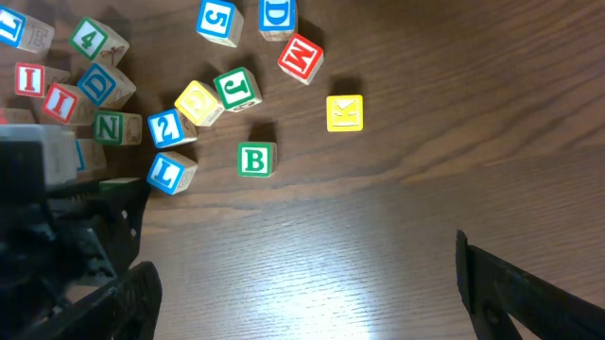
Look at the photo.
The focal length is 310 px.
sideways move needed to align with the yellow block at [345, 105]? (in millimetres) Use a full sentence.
I need to move sideways to line up with the yellow block at [345, 105], and the move is 38 mm to the right.
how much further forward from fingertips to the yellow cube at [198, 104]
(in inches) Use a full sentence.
Measured along the approach axis, the fingertips are short of the yellow cube at [198, 104] by 7.9 in.
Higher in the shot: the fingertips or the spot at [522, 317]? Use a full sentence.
The fingertips are higher in the shot.
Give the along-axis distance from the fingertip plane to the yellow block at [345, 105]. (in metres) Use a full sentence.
The remaining forward travel before the fingers are even with the yellow block at [345, 105] is 0.189 m.
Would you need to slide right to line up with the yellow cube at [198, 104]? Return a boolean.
False
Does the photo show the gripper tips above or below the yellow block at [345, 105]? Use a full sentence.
In the photo, the gripper tips are below the yellow block at [345, 105].
